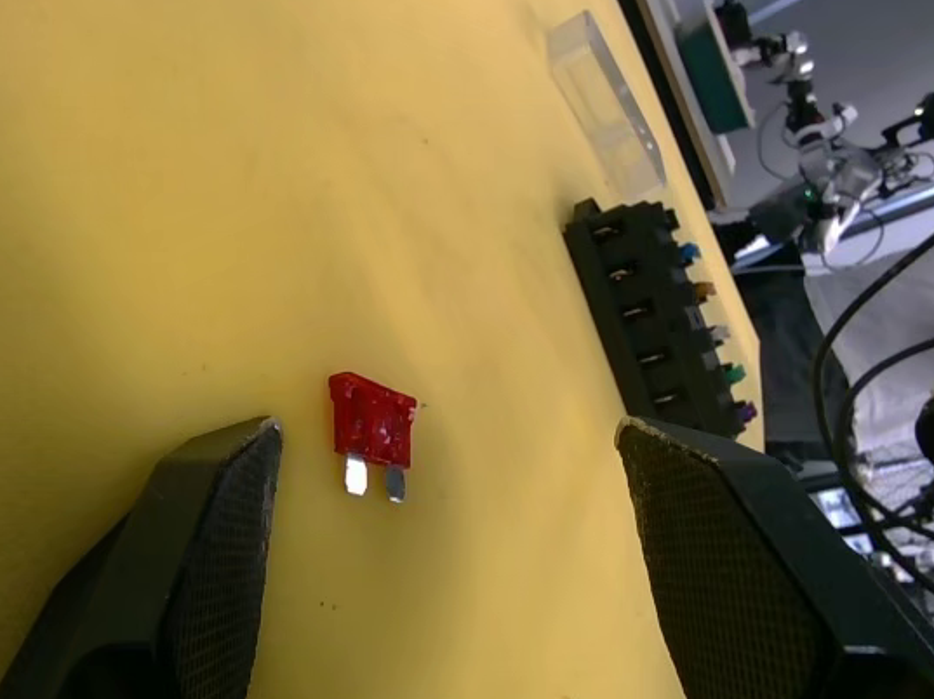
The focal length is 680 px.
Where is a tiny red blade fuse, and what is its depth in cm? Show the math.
Location: (373, 414)
Edge pixels: (360, 494), (374, 383)
Apparent size = sqrt((374 - 360)**2 + (494 - 383)**2) = 112 px
True size ~ 1.9 cm
Distance from the camera = focal length * true size / apparent size = 680 * 1.9 / 112 = 11.5 cm
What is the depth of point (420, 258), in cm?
15.2
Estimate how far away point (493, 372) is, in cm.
16.4
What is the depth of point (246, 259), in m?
0.107
